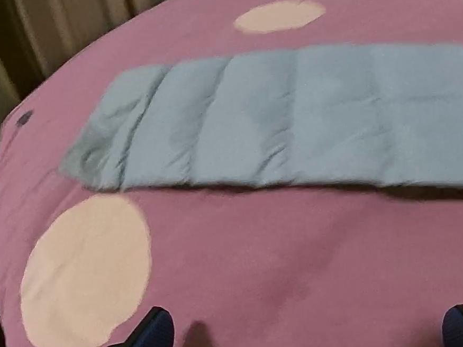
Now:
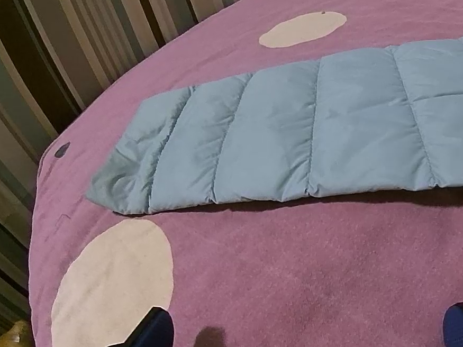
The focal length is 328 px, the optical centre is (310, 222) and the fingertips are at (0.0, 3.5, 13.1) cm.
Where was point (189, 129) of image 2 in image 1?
[166, 107]
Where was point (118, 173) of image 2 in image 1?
[91, 147]
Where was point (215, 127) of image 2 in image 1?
[193, 108]
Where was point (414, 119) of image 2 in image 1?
[387, 118]
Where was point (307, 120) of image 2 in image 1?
[285, 109]
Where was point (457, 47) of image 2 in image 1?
[433, 54]
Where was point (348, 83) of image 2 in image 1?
[326, 77]
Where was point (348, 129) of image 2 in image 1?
[325, 122]
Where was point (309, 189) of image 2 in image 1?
[285, 177]
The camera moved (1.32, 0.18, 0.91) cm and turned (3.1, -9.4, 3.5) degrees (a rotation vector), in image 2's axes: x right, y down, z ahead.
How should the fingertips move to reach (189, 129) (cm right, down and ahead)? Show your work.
In image 1: (166, 107)
Lens distortion: too large to triangulate
Depth ≈ 20.2 cm
Right of the camera ≈ -8.1 cm
Down from the camera ≈ -6.2 cm
Offset = (right, down, depth) - fingertips = (-8.1, -6.2, 20.2) - (0.0, 3.5, 13.1) = (-8.1, -9.7, 7.1) cm
Between the fingers? no
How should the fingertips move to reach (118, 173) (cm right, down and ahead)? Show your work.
In image 1: (91, 147)
Lens distortion: too large to triangulate
Depth ≈ 19.2 cm
Right of the camera ≈ -12.9 cm
Down from the camera ≈ -3.3 cm
Offset = (right, down, depth) - fingertips = (-12.9, -3.3, 19.2) - (0.0, 3.5, 13.1) = (-12.9, -6.8, 6.1) cm
Between the fingers? no
